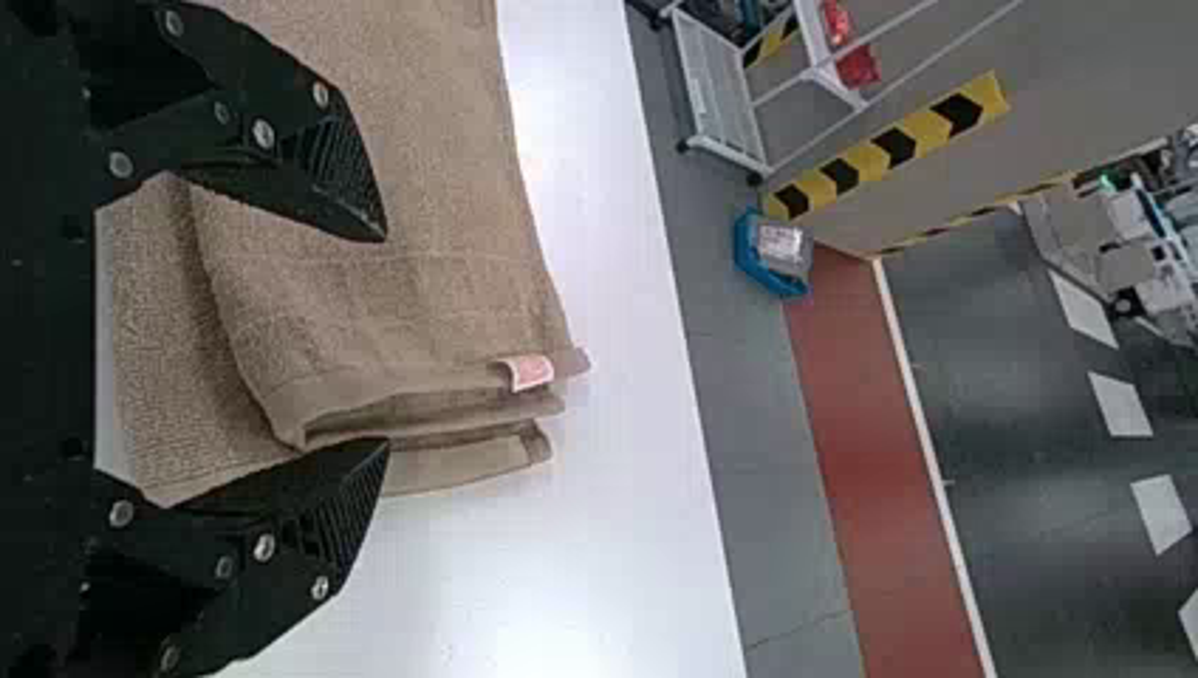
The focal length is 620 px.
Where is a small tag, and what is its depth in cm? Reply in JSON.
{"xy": [529, 368], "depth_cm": 31.1}
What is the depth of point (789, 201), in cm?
221.7
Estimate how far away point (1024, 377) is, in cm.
390.7
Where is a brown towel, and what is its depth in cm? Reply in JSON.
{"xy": [306, 340], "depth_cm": 24.8}
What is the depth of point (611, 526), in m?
0.337
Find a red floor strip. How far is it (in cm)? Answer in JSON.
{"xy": [899, 577], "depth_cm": 210.0}
